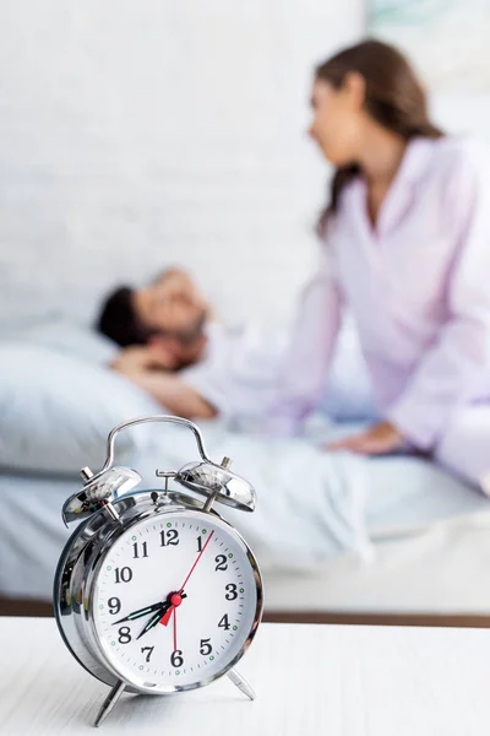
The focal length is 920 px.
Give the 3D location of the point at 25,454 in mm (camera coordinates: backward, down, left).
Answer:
(-1609, 152, 386)

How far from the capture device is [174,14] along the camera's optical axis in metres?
1.80

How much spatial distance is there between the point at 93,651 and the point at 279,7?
1.49 metres

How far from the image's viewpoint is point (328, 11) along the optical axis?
178 cm

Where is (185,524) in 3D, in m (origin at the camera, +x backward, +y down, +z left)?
(-0.64, 0.11, 0.04)

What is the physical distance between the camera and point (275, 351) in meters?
1.83

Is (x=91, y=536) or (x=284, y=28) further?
(x=284, y=28)

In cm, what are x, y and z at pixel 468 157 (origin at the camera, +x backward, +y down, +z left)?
(-170, -39, -41)

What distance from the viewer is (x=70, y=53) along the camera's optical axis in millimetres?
1813

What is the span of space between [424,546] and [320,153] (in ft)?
2.56

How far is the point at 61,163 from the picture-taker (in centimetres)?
183

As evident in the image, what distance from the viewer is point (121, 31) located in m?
1.81

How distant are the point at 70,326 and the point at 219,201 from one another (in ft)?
1.28

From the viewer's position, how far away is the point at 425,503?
1583mm

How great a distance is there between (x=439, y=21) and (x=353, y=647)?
1.40 metres

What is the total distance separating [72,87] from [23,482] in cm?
79

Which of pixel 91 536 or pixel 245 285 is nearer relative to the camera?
pixel 91 536

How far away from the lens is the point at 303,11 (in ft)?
5.89

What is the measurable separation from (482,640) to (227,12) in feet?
4.65

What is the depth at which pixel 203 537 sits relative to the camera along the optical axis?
65 centimetres

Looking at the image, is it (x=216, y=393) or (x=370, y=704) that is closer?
(x=370, y=704)
